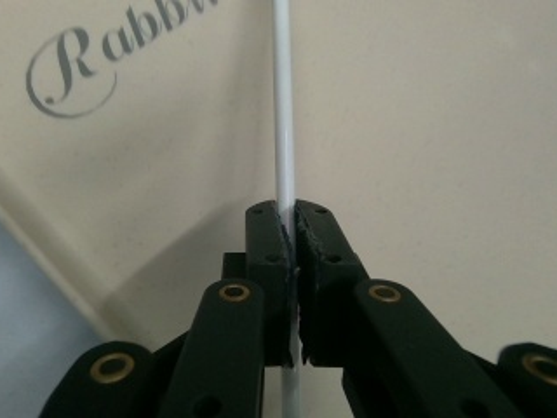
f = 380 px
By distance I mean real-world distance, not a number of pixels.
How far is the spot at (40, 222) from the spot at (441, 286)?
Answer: ~13.9 cm.
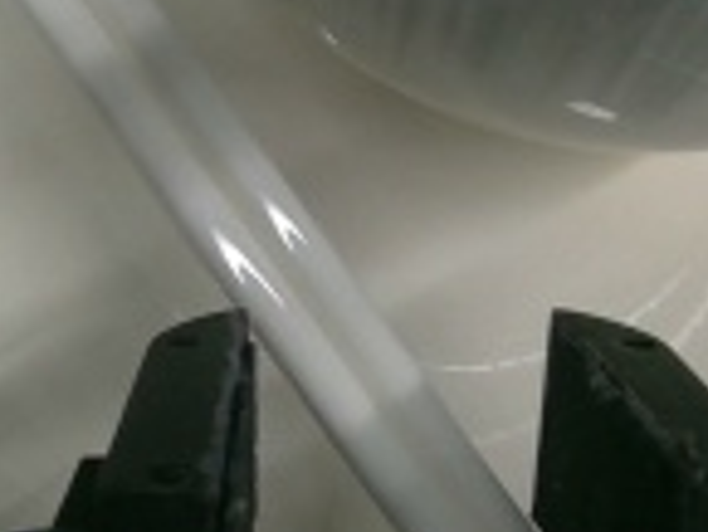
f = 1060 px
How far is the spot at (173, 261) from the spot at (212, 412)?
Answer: ~6.2 cm.
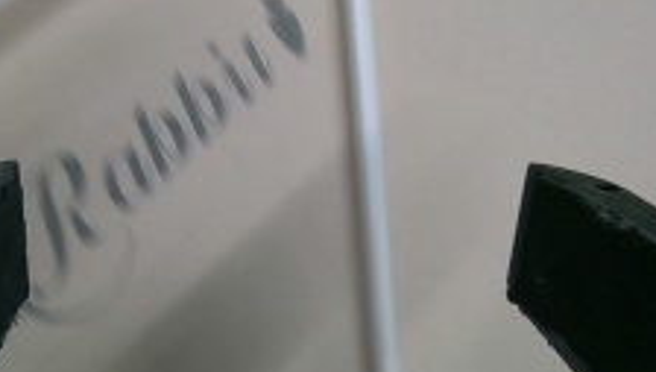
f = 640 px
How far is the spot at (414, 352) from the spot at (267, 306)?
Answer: ~3.6 cm.
